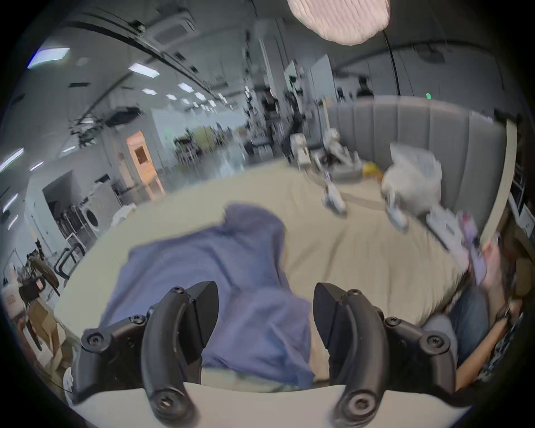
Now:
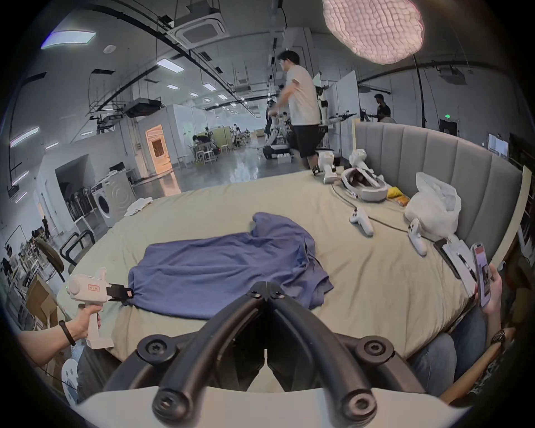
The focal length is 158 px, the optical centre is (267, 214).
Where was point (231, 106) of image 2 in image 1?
[210, 105]
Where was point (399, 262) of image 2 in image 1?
[378, 239]
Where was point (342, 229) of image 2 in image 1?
[314, 211]
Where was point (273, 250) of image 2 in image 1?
[243, 240]
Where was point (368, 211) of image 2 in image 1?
[341, 190]
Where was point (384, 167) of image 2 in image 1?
[359, 144]
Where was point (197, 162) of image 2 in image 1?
[181, 165]
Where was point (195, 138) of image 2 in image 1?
[176, 141]
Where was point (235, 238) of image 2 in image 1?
[208, 232]
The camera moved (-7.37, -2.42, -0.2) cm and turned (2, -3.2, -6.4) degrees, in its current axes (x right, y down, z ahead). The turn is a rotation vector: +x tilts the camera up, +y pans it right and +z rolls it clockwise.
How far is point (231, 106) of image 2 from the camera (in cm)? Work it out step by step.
Match in image 1: (210, 105)
Lens distortion: too large to triangulate
Depth ≈ 611.2 cm
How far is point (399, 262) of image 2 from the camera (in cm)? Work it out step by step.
Match in image 1: (378, 239)
Lens distortion: too large to triangulate
Depth ≈ 32.9 cm
